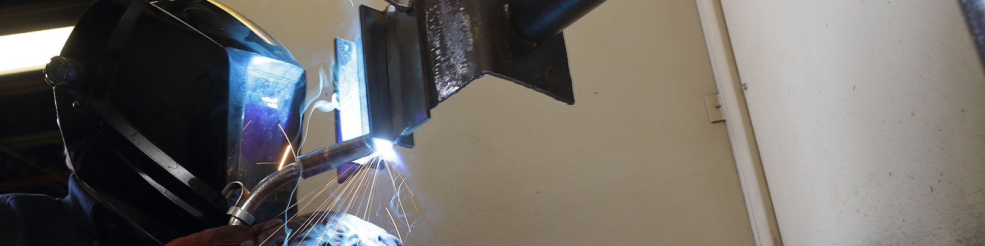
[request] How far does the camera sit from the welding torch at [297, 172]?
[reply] 76.8 cm.
